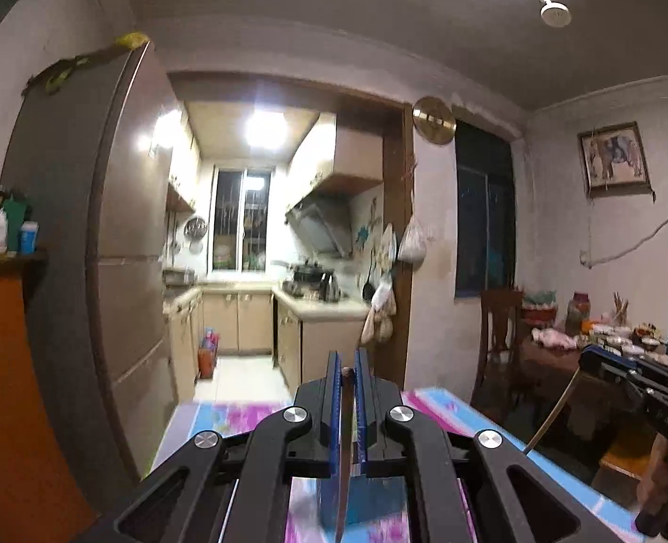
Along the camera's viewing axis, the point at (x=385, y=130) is 182.3 centimetres out.
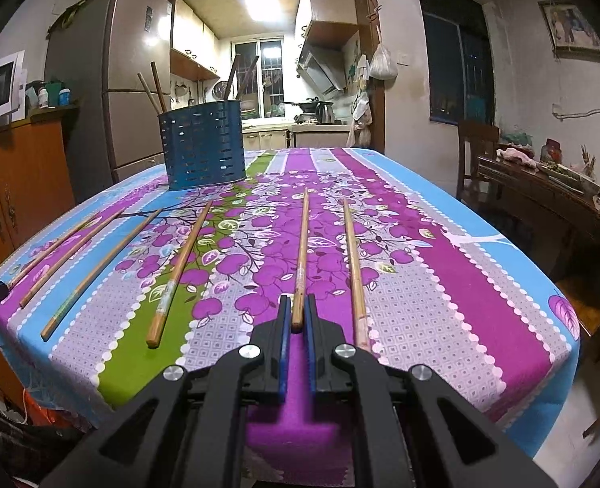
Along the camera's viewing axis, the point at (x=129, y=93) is 75.1 centimetres out.
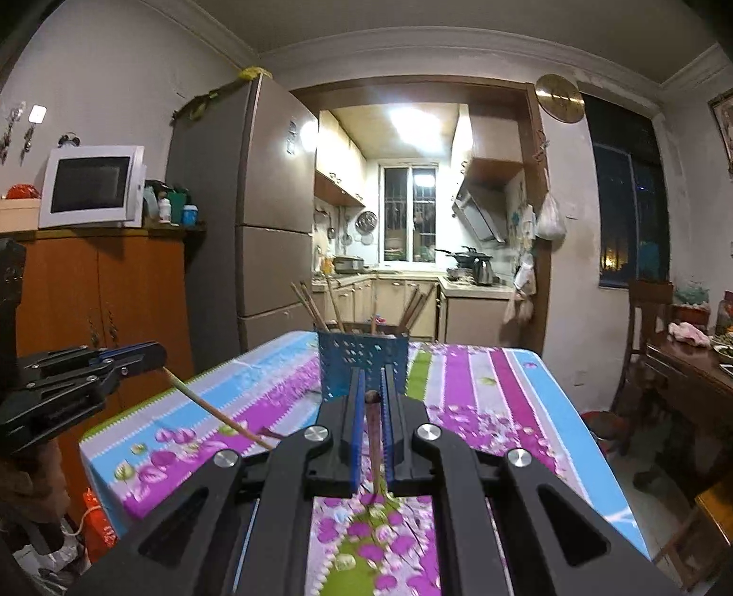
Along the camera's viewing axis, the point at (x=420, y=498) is 26.6 centimetres out.
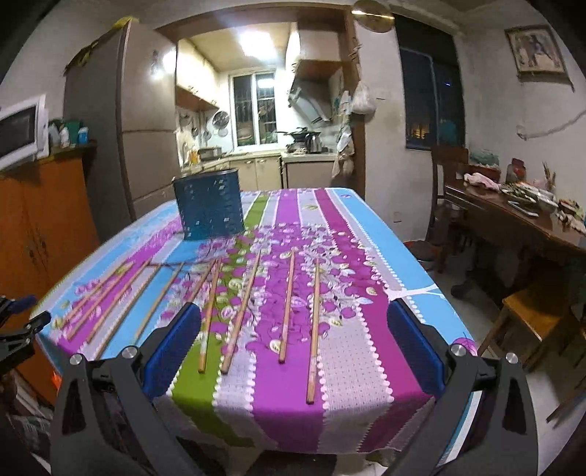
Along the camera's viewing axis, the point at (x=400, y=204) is 169.7 centimetres out.
